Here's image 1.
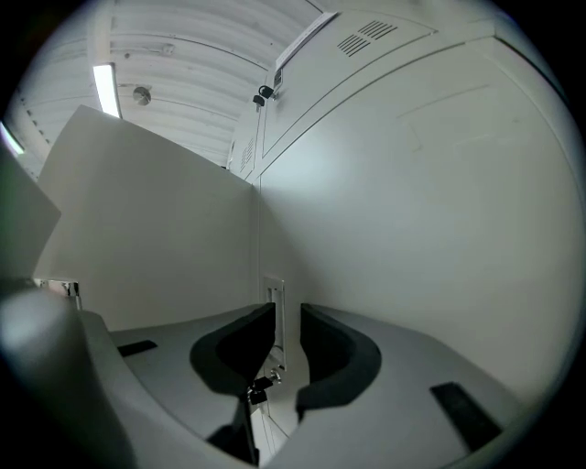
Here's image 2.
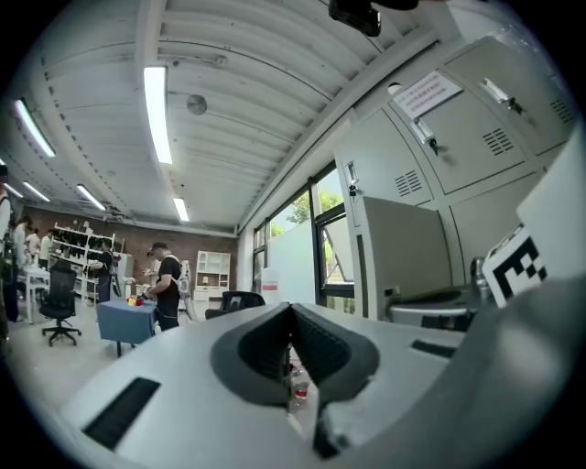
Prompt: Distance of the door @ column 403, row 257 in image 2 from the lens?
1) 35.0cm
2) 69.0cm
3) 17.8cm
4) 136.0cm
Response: 3)

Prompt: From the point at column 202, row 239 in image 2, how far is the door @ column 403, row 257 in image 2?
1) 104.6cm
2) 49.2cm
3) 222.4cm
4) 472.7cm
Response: 4)

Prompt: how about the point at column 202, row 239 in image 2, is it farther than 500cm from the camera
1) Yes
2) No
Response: 2)

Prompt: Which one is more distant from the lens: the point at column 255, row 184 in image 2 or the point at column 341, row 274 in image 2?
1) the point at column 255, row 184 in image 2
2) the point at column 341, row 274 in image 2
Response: 1)

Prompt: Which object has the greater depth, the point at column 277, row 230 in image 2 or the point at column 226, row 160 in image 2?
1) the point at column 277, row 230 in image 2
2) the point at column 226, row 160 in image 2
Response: 1)

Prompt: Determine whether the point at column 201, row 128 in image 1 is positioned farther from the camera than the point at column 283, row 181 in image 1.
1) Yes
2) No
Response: 1)

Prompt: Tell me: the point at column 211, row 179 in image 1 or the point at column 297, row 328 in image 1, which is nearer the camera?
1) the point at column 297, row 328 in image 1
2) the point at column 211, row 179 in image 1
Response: 1)

